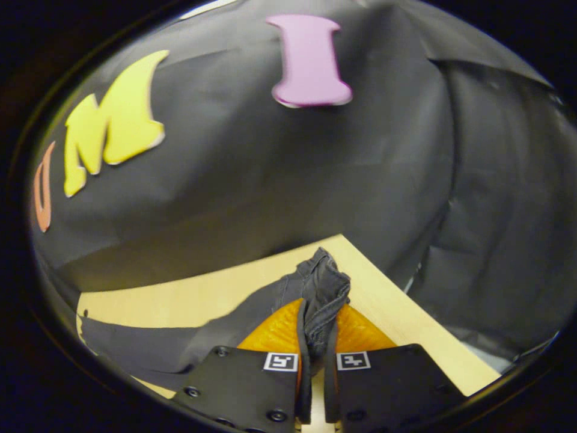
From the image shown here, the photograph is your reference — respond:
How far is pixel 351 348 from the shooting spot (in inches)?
2.72

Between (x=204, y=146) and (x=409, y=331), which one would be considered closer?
(x=409, y=331)

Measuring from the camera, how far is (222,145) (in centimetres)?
29.8

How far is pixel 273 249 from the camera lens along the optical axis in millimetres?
434

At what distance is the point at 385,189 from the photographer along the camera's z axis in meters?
0.436

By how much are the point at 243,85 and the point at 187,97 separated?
9.9 cm

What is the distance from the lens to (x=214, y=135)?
0.284 m

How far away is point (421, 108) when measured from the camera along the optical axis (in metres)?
0.332

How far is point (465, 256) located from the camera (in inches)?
18.03

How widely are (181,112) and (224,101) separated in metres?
0.077

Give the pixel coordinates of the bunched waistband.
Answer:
[326, 282]

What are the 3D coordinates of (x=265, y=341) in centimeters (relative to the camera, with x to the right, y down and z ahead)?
(-1.4, 7.2, 8.0)

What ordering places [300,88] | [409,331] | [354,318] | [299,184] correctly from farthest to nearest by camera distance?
[299,184]
[300,88]
[409,331]
[354,318]

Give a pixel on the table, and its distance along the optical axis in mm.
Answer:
(403, 313), 175 mm

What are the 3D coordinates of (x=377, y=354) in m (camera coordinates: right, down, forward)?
(0.035, 0.066, 0.055)

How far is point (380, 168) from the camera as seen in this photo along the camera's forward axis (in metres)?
0.406

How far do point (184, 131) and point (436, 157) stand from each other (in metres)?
0.631

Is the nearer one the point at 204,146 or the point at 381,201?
the point at 204,146

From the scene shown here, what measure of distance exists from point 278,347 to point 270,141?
33.1 cm

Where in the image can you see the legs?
[169, 343]
